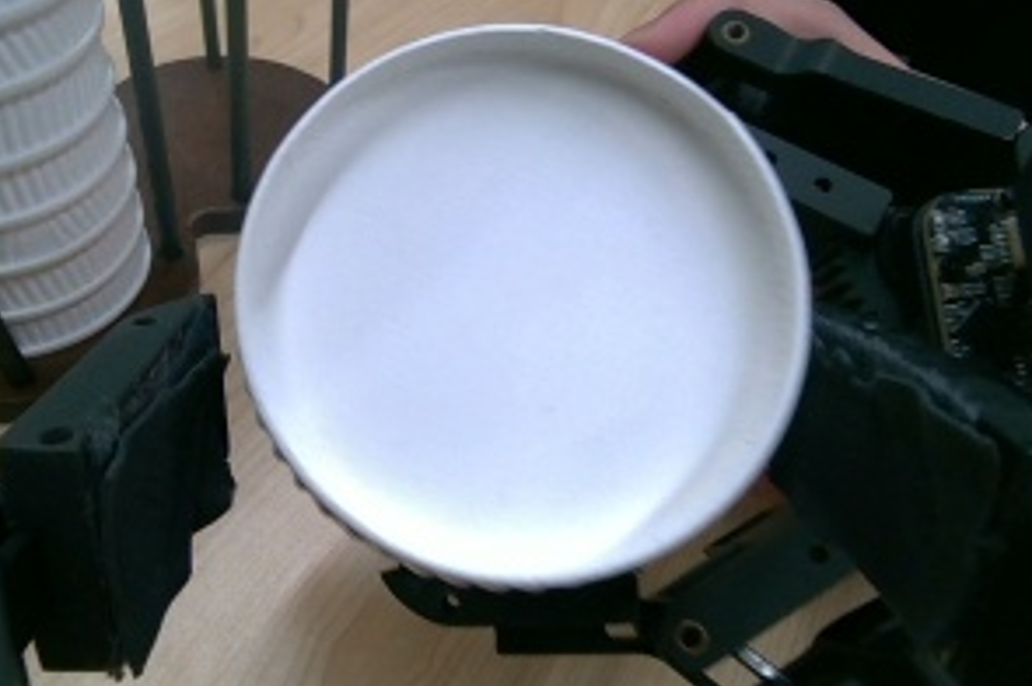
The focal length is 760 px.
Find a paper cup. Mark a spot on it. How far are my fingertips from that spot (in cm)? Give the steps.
Where the fingertips would meet: at (487, 383), depth ≈ 11.4 cm
Paper cup: at (522, 288), depth ≈ 8.3 cm
Ahead = object depth - fingertip depth = 8.3 - 11.4 = -3.1 cm
Right of the fingertips ≈ 0.1 cm
Down from the fingertips ≈ -1.2 cm
Total distance = √(ahead² + right² + down²) = √((-3.1)² + 0.1² + (-1.2)²) = 3.3 cm
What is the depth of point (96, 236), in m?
0.21
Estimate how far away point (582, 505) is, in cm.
7.9
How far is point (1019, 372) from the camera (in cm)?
11.1
